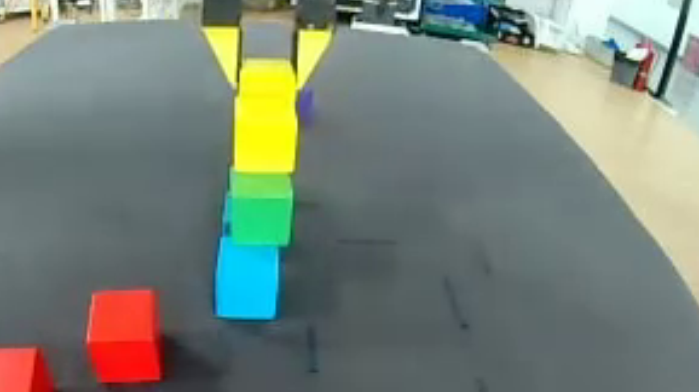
Operator: In a NumPy image array indexed as img[row, col] with row 0 at the top, is the row index of the green cube at (262, 197) smaller than that of the blue cube at (245, 264)?
Robot: yes
Operator: If this photo were rotated a full 360 degrees, would the green cube at (262, 197) end up to the right or left of the red cube at (122, 318)?
Robot: right
Operator: If I put my fingers on the left side of the blue cube at (245, 264), from the camera's view, are they between the blue cube at (245, 264) and the red cube at (122, 318)?
Robot: yes
